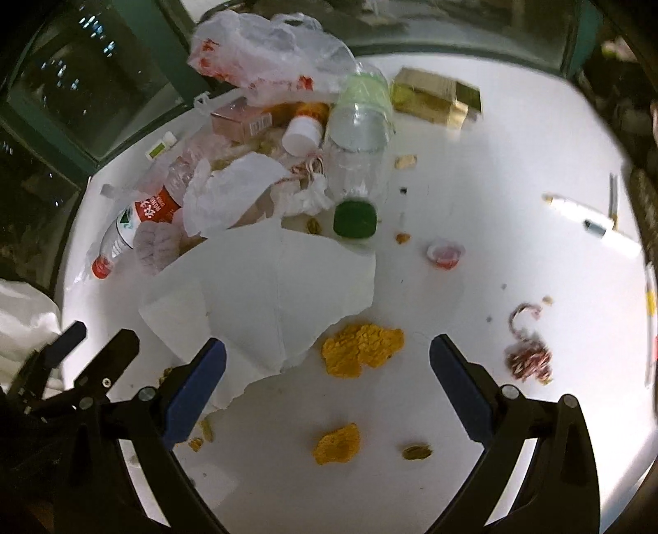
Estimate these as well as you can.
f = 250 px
depth to the green bottle cap at 355,220	185 mm
the gold box at 436,97 distance from lens	215 mm
depth at the small red cup at 444,253	192 mm
the larger at 360,349 depth estimate	183 mm
excess range of the point at 308,191 relative to the smaller at 337,444	52 mm
more remote of the point at 429,104 and the point at 397,341	the point at 429,104
the point at 209,185 camera range	205 mm
the point at 297,223 depth	233 mm
